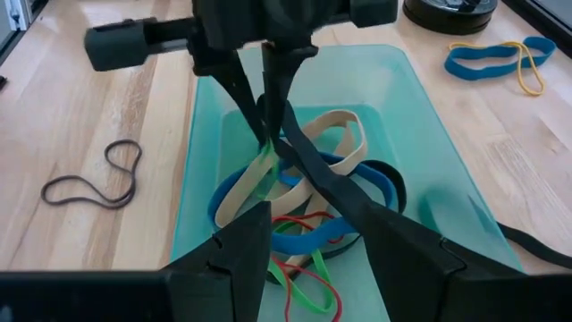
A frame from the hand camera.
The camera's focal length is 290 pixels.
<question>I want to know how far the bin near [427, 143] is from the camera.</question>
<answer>283 millimeters</answer>
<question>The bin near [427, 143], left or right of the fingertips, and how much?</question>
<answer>126 millimeters right</answer>
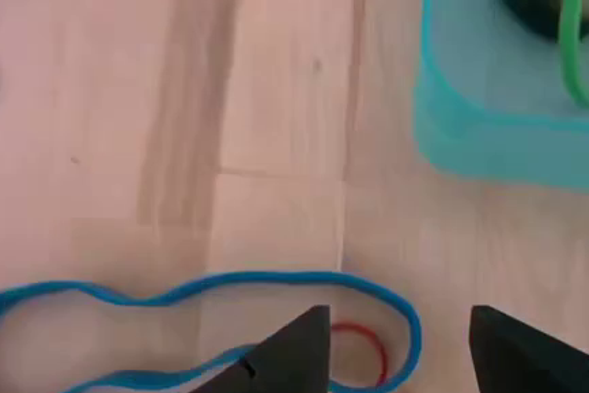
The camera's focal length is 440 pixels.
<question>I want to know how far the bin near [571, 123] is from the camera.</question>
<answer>159 millimeters</answer>
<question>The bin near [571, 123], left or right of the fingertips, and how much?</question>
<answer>68 millimeters right</answer>
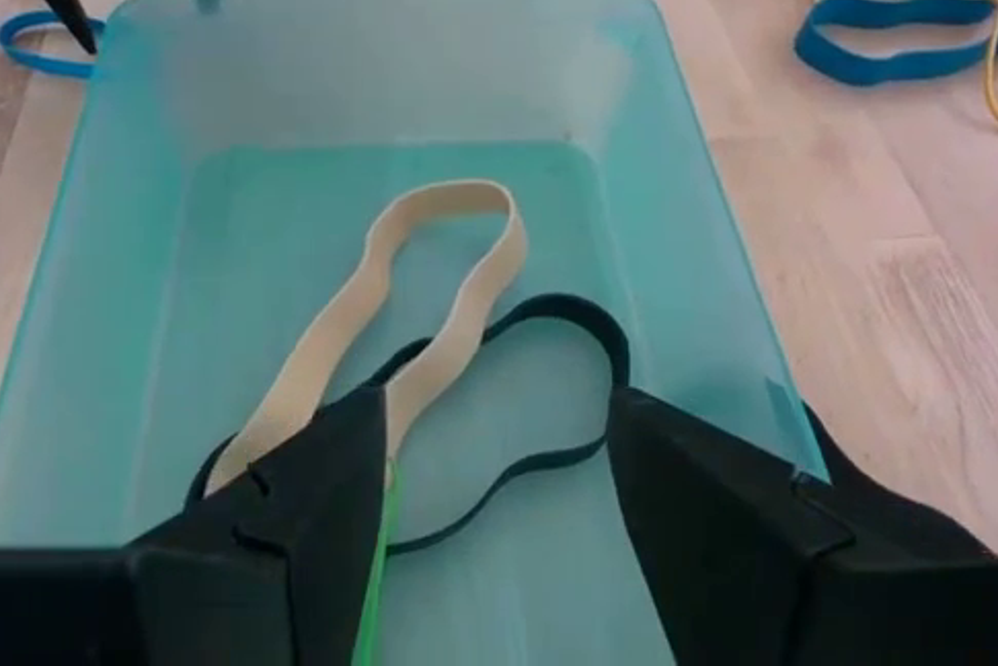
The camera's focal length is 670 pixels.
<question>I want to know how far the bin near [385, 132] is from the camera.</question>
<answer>275 millimeters</answer>
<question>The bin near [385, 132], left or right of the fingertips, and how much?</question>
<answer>30 millimeters left</answer>
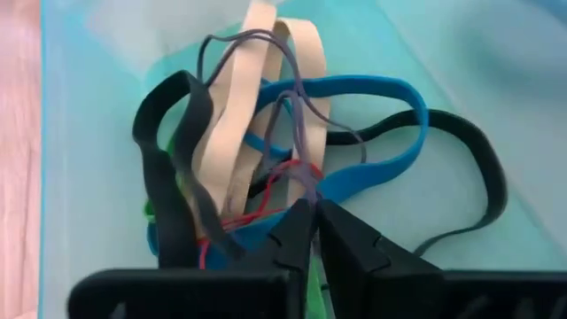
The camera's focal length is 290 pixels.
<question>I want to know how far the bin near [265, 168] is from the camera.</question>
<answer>151 millimeters</answer>
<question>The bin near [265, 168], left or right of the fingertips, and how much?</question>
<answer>21 millimeters left</answer>
